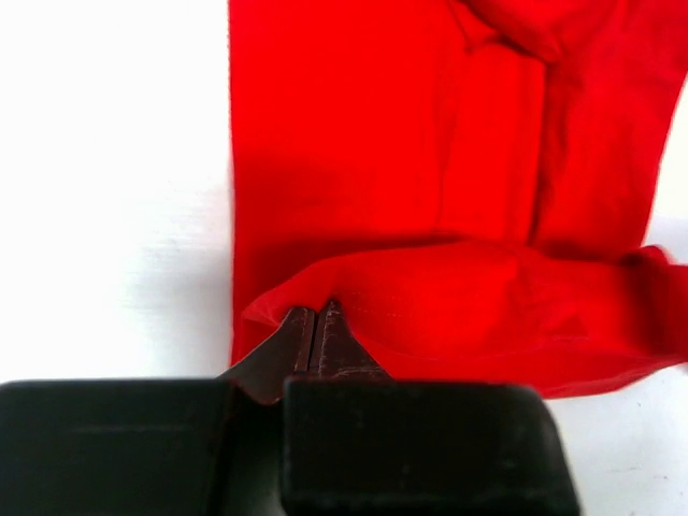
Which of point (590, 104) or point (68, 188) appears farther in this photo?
point (590, 104)

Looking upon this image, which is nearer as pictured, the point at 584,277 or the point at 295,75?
the point at 295,75

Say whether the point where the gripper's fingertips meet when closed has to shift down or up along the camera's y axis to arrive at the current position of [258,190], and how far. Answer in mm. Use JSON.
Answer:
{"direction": "up", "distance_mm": 52}

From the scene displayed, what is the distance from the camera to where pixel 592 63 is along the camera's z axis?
0.728 ft

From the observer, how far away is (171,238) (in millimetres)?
207

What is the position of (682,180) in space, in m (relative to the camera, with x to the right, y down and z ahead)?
(0.221, -0.052, 0.266)

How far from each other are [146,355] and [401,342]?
13.5cm

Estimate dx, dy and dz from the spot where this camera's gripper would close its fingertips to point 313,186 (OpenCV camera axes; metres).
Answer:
(-0.006, -0.055, 0.067)

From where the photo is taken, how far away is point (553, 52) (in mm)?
214

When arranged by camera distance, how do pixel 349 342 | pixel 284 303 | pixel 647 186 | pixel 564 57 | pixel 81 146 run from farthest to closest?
pixel 647 186 > pixel 564 57 > pixel 81 146 > pixel 284 303 > pixel 349 342

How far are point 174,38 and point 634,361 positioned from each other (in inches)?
11.07

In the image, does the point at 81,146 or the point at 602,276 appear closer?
the point at 81,146

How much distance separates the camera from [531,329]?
0.203 m

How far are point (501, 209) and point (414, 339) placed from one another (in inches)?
4.14

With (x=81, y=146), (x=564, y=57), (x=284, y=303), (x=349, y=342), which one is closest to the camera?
(x=349, y=342)

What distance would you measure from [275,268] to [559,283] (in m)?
0.148

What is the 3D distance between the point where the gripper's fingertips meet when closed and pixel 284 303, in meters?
0.019

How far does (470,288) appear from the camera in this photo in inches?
7.81

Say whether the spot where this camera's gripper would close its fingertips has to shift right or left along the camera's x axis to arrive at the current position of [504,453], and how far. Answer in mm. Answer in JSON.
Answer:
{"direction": "right", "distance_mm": 18}

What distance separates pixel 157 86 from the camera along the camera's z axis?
0.612 ft

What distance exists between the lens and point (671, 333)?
0.682ft

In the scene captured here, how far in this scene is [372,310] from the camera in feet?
0.579

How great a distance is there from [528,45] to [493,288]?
125 millimetres

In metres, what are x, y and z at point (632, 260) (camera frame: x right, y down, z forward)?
(0.167, -0.001, 0.235)

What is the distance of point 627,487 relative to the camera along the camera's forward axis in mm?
346

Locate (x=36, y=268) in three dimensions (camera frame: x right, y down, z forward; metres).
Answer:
(-0.142, 0.003, 0.197)

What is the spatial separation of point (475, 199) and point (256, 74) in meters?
0.134
